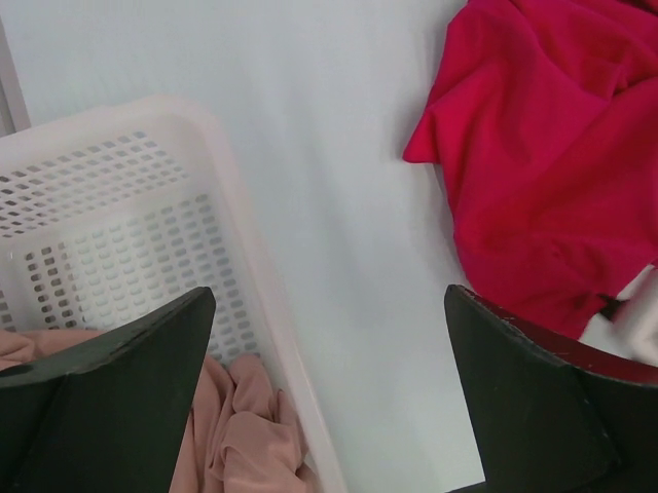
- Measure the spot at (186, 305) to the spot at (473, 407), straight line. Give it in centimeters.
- 9.2 centimeters
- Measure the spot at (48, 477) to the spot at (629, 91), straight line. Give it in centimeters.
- 41.3 centimeters
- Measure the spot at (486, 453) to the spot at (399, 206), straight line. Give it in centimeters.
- 25.7 centimeters
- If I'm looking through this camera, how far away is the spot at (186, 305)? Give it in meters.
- 0.122 meters
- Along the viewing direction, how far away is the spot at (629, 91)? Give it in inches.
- 12.5 inches
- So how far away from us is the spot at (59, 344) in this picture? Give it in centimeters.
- 32.2 centimeters
